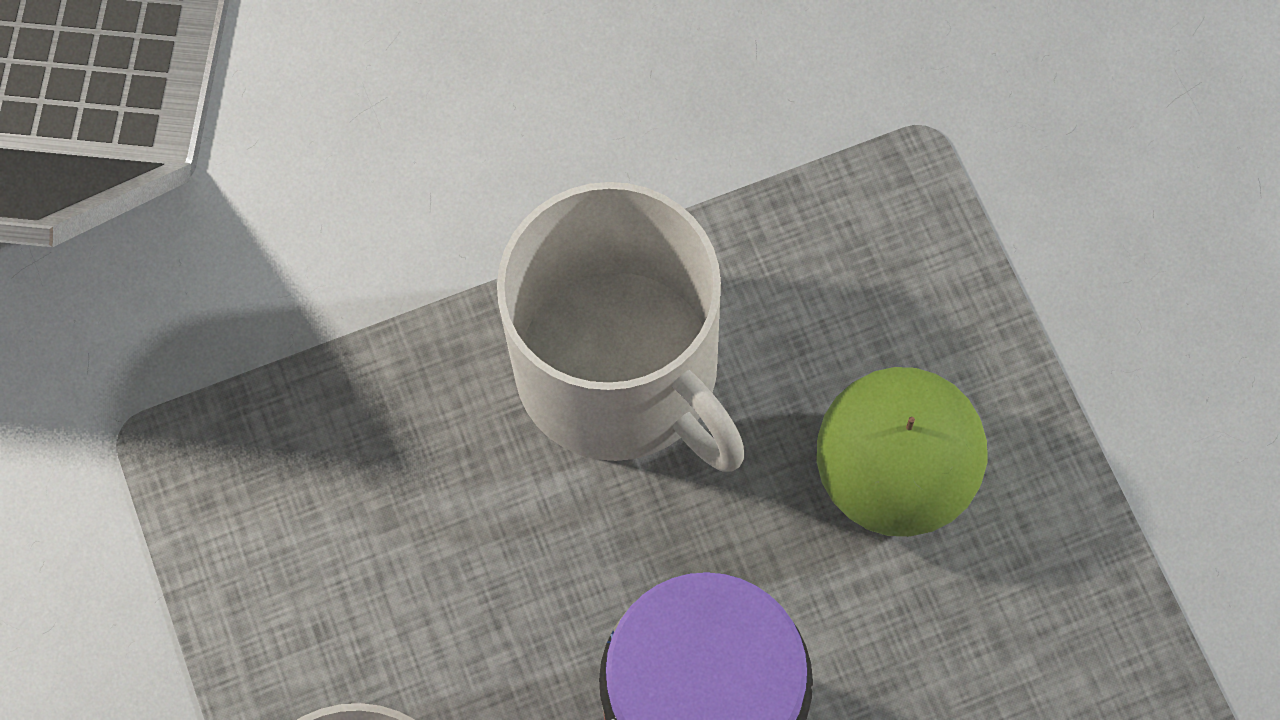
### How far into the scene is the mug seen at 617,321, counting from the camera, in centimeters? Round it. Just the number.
96

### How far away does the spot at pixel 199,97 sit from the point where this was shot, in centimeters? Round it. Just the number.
99

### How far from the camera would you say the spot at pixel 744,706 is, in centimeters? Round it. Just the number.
77

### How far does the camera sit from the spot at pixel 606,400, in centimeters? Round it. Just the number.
86

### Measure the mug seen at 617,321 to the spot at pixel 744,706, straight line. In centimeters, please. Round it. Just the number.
24

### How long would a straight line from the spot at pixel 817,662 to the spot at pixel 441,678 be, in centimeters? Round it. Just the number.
16

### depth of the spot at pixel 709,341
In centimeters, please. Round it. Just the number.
87

